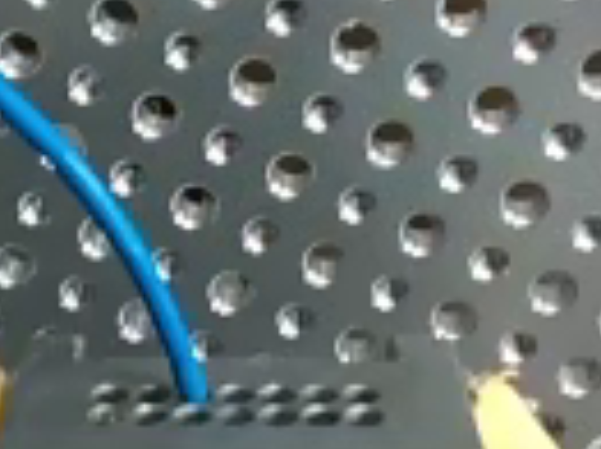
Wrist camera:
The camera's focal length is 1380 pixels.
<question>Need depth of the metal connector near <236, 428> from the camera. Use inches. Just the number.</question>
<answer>4.5</answer>
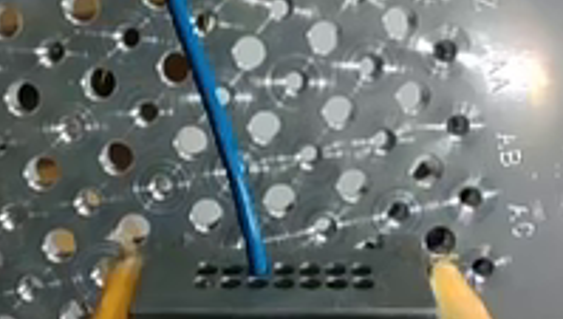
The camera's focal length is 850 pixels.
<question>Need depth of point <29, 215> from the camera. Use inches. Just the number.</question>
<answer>8.8</answer>
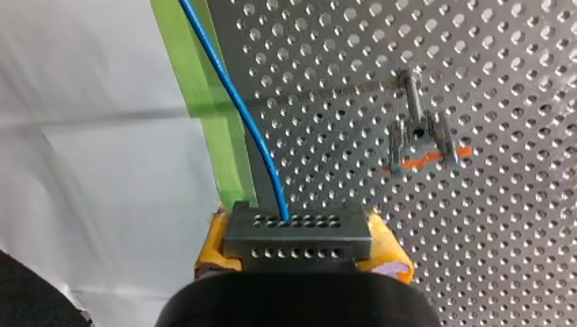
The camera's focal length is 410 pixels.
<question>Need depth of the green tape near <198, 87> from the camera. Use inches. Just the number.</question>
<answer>14.9</answer>
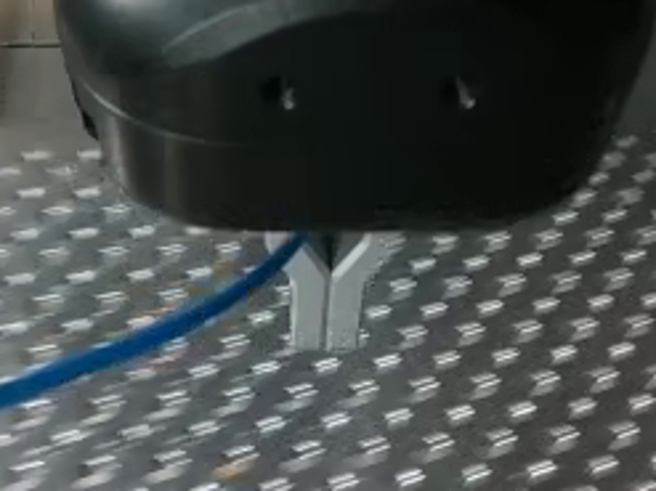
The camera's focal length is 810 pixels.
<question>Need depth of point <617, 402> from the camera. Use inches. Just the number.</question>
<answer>10.4</answer>
